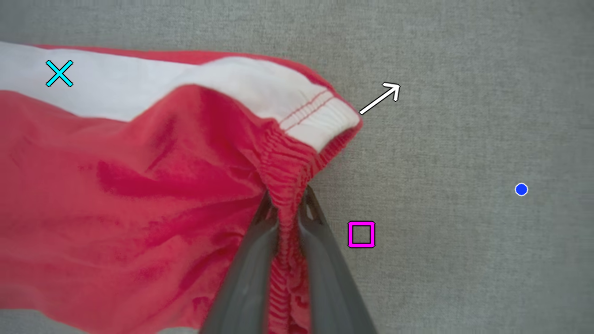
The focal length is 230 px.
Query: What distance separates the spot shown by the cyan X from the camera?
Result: It's roughly 4.7 in from the lens.
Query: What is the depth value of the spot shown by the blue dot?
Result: Maybe 4.2 in.
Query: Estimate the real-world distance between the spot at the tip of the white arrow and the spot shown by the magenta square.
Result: It's about 3.0 in.
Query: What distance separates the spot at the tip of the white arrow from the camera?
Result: 4.4 in, roughly.
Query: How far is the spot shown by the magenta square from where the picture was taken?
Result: Its depth is about 4.4 in.
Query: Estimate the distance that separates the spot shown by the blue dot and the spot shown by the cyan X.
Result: Close to 9.8 in.
